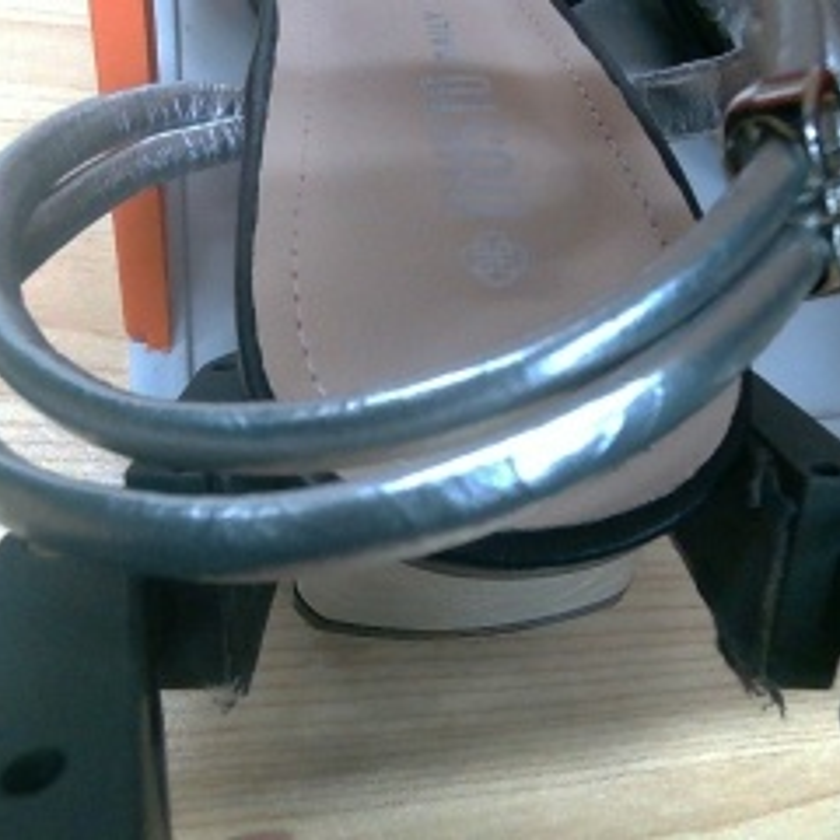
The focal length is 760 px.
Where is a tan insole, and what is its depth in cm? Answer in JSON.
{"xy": [470, 201], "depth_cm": 9.1}
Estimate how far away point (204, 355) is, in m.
0.127
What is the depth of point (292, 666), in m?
0.120
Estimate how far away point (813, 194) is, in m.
0.073
